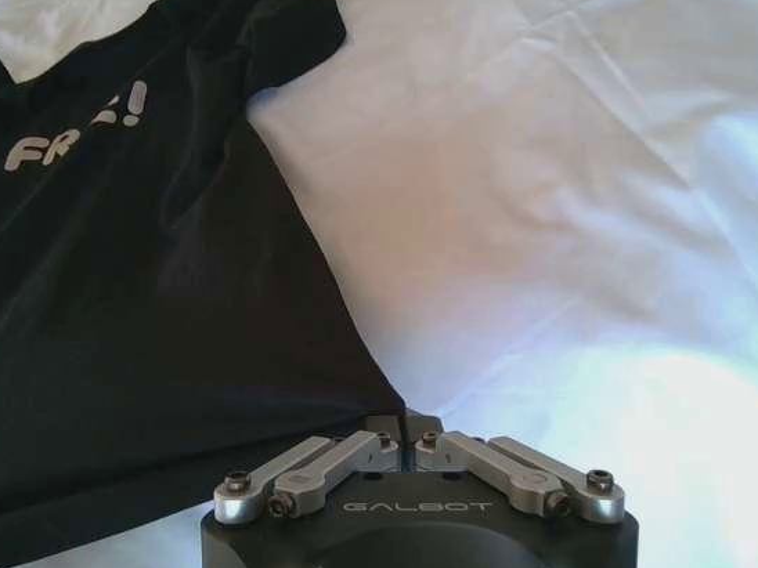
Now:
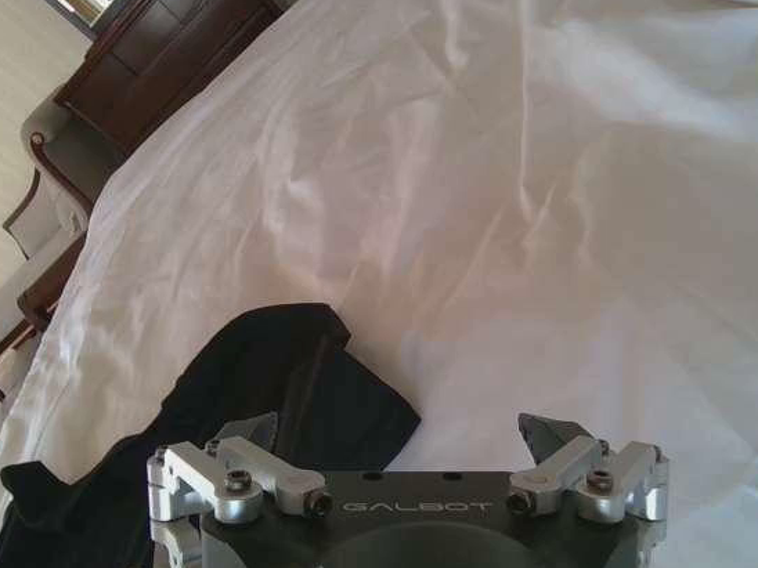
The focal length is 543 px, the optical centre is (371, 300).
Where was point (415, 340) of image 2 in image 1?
[343, 8]
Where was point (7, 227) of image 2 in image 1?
out of view
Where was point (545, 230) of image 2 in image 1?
out of view
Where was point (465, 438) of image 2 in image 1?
[373, 45]
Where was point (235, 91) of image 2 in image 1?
out of view
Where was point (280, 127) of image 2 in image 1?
out of view
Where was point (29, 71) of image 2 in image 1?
out of view
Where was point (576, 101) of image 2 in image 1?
out of view
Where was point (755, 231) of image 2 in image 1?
out of view
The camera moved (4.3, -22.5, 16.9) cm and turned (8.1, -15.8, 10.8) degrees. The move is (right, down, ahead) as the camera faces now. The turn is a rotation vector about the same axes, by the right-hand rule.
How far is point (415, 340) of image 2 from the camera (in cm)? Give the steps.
Match in image 1: (343, 8)
Lens distortion: small
Corrected for the turn = (343, 8) rotated by (-8.1, 15.8, -10.8) degrees = (446, 94)
Shift in y = 94 − 340 = -246 px
Pixels from centre = 94 − 300 = -206 px
Depth = (focal length × move down − pixels from centre × move ahead) ÷ shift = (543 × (-22.5) − (-206) × 16.9) ÷ (-246) = (-12217.5 − (-3481.4)) ÷ (-246) = -8736.1 ÷ (-246) = 35.5 cm
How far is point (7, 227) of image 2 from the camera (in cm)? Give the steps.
Match in image 1: out of view, so can't triangulate
Depth ≈ 350.7 cm
